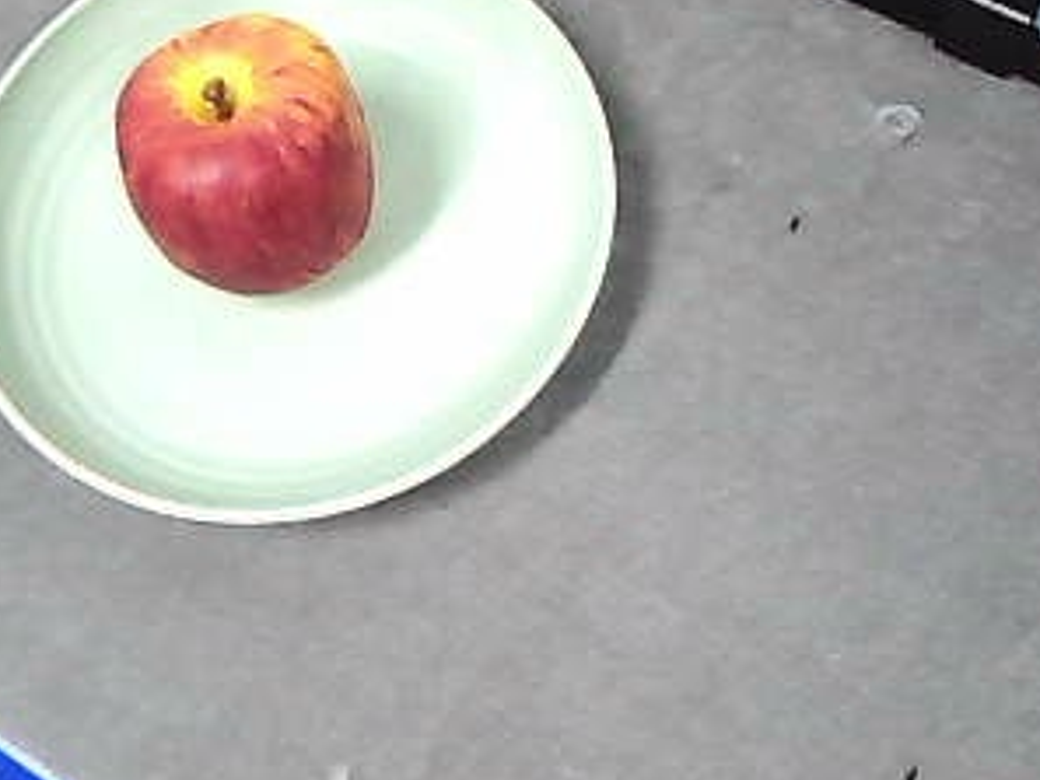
gripper opening for the apple at (246, 155)	6.6 cm
range to the apple at (246, 155)	41.7 cm
